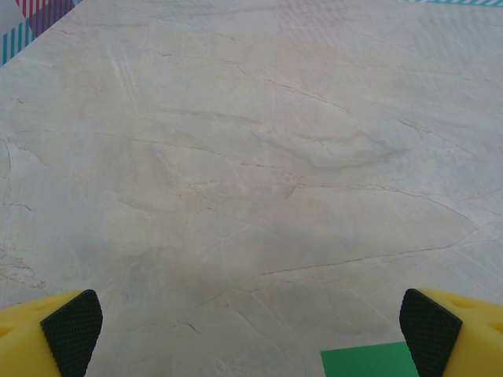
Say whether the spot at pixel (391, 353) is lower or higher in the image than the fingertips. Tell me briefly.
In the image, the spot at pixel (391, 353) appears lower than the fingertips.
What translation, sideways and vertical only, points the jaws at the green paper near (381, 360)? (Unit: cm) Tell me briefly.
I'd say 5.5 cm right and 4.6 cm down.
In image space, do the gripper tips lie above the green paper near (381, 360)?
Yes.
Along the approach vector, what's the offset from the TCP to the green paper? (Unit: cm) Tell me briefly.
Close to 1.4 cm.
